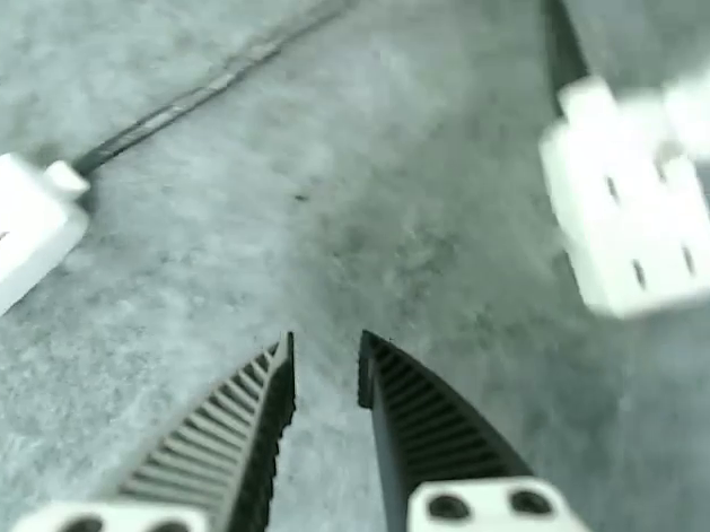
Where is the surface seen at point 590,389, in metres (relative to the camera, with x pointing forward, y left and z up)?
(0.144, -0.066, -0.034)

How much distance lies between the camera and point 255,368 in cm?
11.0

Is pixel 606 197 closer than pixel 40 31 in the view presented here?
Yes

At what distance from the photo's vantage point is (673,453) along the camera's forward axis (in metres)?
0.141

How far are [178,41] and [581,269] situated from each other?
5.39 inches

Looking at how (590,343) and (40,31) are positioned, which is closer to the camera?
(590,343)

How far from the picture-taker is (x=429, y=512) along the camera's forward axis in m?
0.074

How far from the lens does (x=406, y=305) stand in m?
0.150

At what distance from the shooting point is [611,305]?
0.125 metres

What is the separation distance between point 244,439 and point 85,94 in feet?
0.426

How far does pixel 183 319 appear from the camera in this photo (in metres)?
0.157

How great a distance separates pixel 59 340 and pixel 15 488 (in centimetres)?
5.0

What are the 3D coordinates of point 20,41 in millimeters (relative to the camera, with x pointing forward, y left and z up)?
(165, 109, 73)

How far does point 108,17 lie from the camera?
0.162 m

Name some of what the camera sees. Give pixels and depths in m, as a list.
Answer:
- white outlet socket (23, 233): 0.141 m

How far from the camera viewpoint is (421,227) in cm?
15.0

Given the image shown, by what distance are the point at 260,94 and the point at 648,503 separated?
0.162 m
